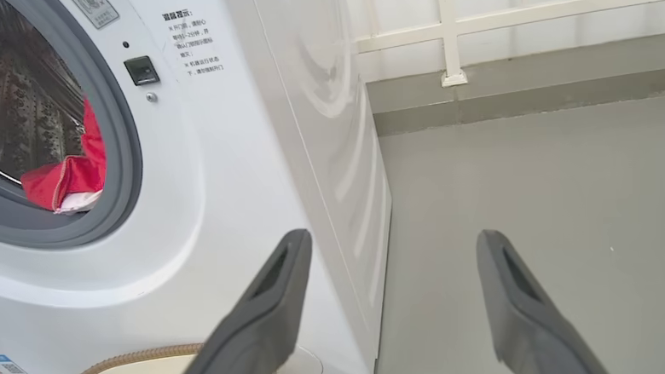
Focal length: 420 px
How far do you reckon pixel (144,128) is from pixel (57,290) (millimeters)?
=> 285 mm
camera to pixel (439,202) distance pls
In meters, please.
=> 0.865 m
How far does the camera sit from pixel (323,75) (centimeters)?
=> 50.7 cm
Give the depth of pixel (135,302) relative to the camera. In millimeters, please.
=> 498 mm
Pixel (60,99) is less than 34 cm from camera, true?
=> no
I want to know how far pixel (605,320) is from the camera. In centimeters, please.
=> 52.3 cm
